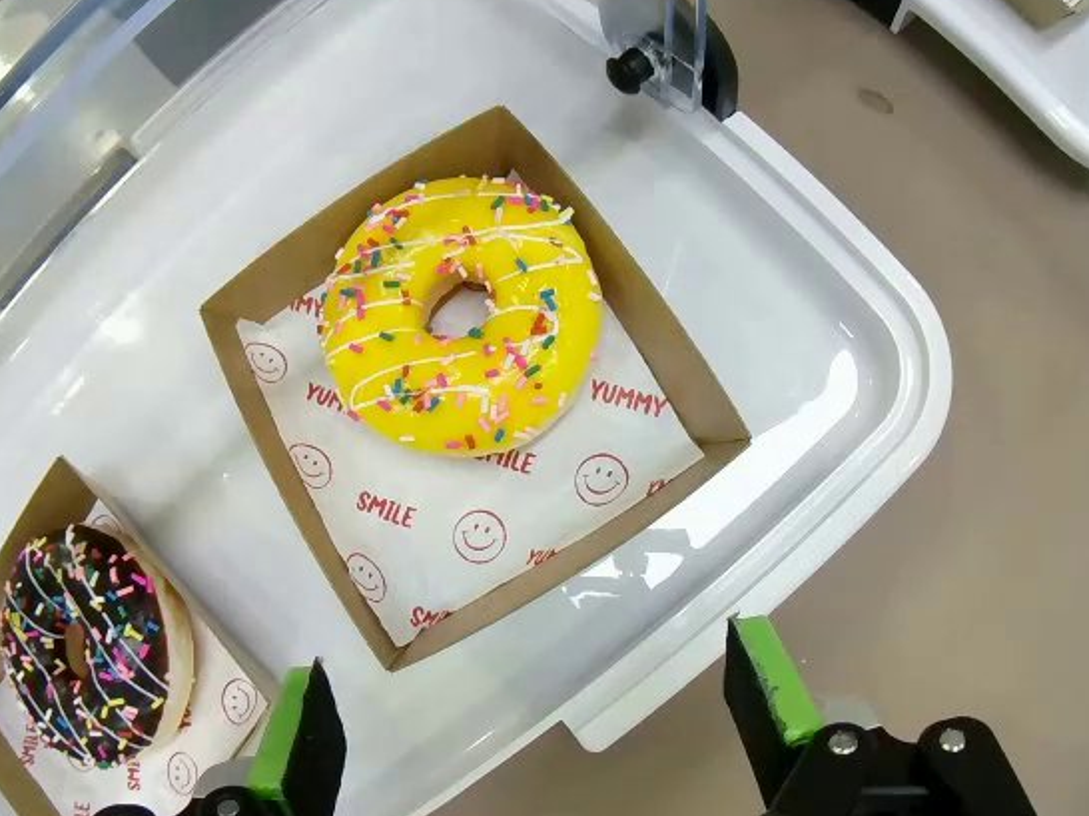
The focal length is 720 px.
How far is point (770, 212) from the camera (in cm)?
22.5
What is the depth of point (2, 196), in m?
0.254
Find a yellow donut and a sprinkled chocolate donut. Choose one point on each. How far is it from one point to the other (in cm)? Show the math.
Yellow donut: at (465, 396), depth ≈ 21.5 cm
Sprinkled chocolate donut: at (98, 641), depth ≈ 21.9 cm
Difference across the image ≈ 15.4 cm
Depth difference = 21.9 - 21.5 = 0.4 cm
Distance = sqrt(difference across the image^2 + depth difference^2) = sqrt(15.4^2 + 0.4^2) = 15.4 cm
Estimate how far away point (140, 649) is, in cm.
22.0
